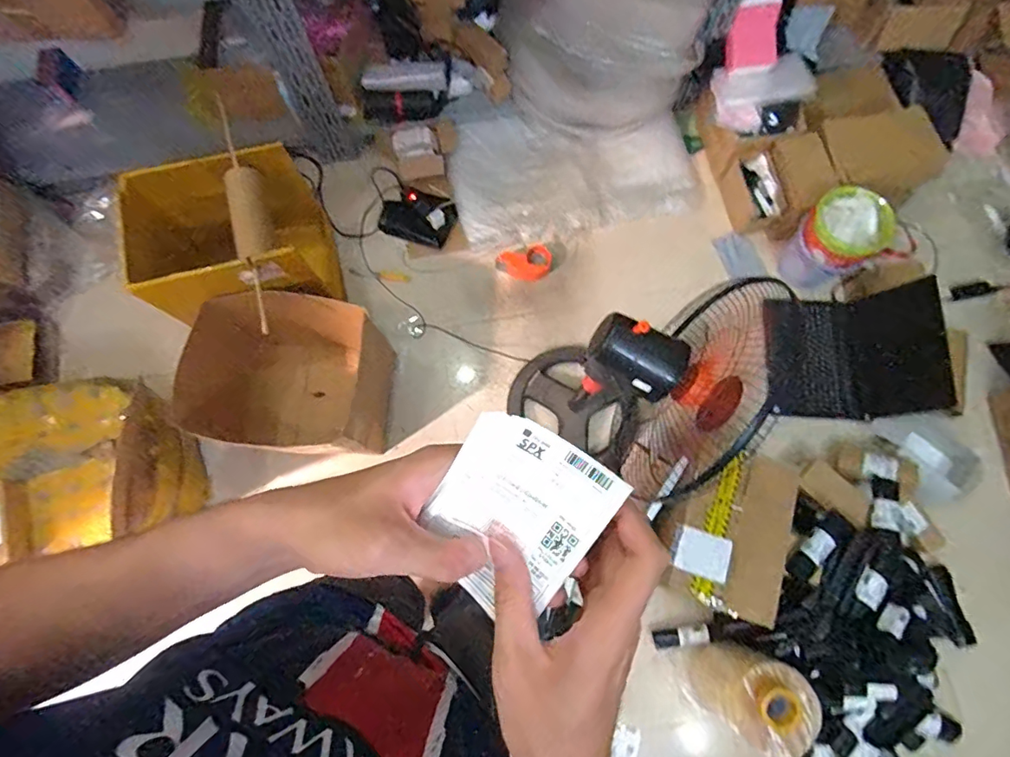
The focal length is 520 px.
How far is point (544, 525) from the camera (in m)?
0.288
